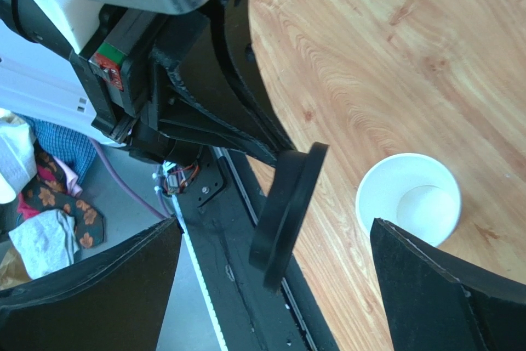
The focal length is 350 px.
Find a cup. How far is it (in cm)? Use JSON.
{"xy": [407, 195], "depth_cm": 38.9}
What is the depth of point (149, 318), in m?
0.11
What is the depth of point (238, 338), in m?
0.48
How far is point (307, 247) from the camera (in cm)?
45.7
